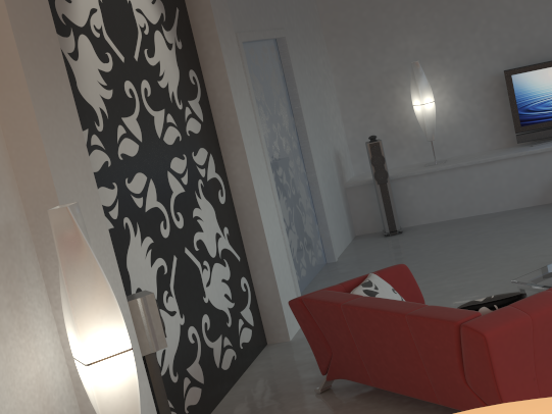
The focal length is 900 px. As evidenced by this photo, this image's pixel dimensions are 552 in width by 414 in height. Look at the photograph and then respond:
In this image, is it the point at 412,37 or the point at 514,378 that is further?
the point at 412,37

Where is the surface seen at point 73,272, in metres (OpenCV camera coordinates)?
(-0.92, 0.30, 4.21)

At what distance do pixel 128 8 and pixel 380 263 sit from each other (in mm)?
4248

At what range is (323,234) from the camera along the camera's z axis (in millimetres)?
9794

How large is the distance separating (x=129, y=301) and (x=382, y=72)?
6688mm

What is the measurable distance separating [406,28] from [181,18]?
460 centimetres

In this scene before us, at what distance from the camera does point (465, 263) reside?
27.8 feet

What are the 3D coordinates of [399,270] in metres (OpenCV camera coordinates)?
(0.85, 0.44, 6.18)

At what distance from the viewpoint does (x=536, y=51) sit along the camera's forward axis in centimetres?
1046

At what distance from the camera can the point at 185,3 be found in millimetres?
7042

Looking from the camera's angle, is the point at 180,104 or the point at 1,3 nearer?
the point at 1,3

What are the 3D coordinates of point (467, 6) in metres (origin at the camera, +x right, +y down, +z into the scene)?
(2.27, -2.37, 10.57)

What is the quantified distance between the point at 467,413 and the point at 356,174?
33.9 ft

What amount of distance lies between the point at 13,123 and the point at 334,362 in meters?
2.52

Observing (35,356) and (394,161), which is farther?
(394,161)

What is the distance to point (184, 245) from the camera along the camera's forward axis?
628cm

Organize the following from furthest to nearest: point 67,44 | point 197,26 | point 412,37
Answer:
point 412,37
point 197,26
point 67,44

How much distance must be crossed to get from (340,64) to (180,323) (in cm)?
590

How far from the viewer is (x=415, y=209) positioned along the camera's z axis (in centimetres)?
1066

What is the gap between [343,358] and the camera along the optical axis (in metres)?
5.67

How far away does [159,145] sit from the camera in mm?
6178

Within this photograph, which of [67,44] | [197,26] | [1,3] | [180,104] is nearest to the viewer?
[1,3]

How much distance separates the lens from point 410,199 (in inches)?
419
